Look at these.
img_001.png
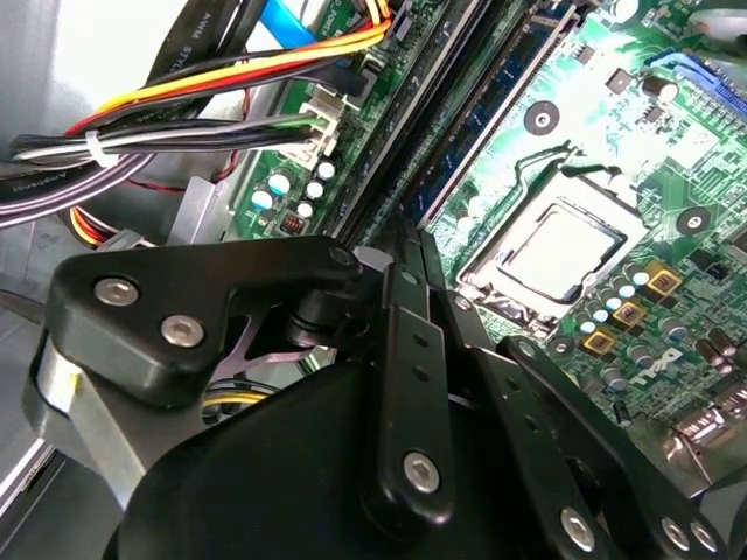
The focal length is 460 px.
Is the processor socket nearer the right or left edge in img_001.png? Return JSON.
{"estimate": "right"}
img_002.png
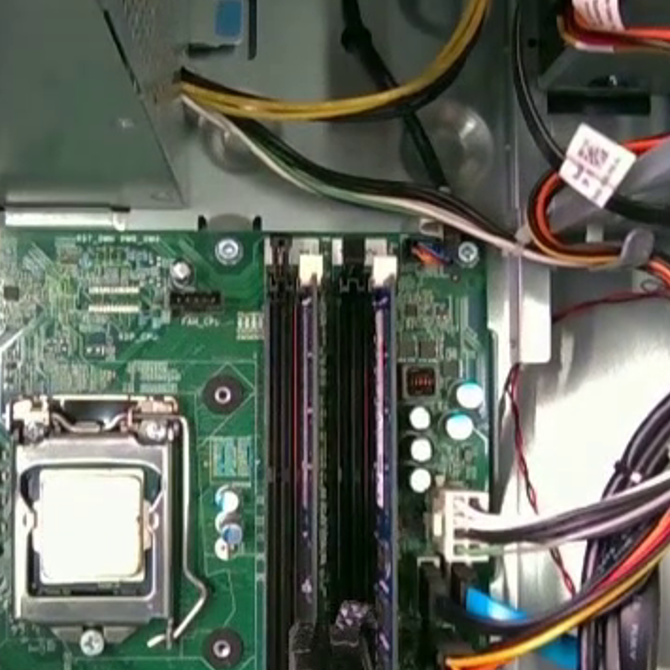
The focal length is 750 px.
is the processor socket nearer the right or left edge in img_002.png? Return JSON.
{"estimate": "left"}
